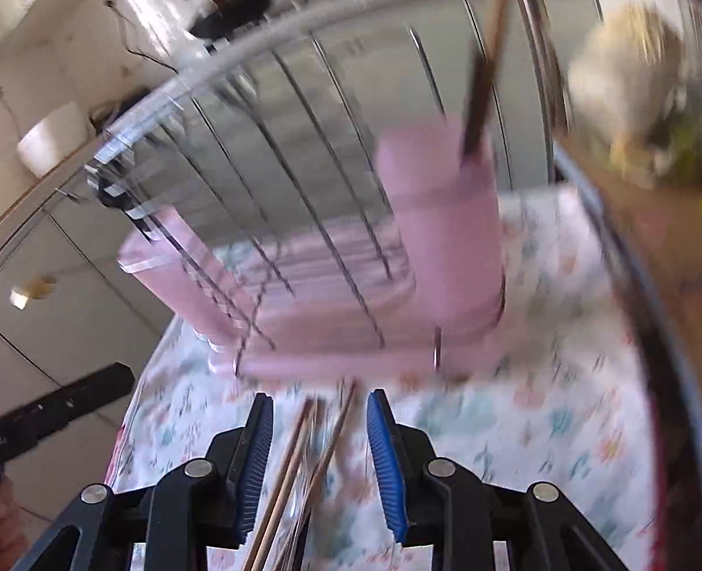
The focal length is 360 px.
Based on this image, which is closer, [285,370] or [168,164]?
[285,370]

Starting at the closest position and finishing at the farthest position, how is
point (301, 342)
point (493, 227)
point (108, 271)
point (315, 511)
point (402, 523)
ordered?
point (402, 523) → point (493, 227) → point (315, 511) → point (301, 342) → point (108, 271)

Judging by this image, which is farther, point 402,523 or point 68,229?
point 68,229

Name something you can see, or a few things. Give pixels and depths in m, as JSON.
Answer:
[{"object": "rack", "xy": [307, 305], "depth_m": 0.310}]

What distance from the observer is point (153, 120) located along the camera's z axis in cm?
90.8

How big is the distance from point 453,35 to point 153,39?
131.7 cm

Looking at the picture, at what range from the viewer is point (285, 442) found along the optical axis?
0.875 ft

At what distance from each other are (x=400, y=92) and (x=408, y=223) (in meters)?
0.82

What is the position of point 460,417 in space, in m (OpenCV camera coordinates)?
(0.080, 0.092, 0.233)

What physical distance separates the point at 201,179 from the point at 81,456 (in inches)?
36.89

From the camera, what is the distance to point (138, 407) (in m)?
0.34

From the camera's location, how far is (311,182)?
105.8 centimetres

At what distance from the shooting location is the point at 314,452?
9.91 inches

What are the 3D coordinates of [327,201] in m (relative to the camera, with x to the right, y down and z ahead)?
(-0.072, -0.267, 1.104)

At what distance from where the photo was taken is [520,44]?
67.7 cm

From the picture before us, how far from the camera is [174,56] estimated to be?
3.995 ft

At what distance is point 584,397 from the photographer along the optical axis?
0.20 metres

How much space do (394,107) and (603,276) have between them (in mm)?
778
